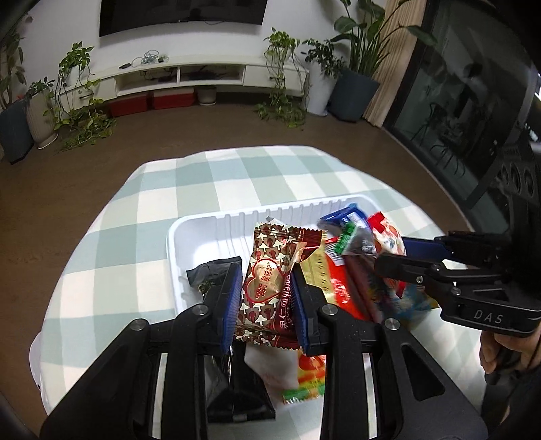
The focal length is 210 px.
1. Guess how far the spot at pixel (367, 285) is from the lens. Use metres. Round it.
The camera is 0.18 m from the spot at pixel (367, 285).
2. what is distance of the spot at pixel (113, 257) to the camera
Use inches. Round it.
About 7 in from the camera.
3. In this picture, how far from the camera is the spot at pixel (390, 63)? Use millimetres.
I'd estimate 1420 mm.
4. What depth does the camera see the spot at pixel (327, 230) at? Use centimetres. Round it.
Depth: 26 cm.
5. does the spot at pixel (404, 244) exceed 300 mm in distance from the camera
No.
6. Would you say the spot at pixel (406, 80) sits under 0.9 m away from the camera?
No.
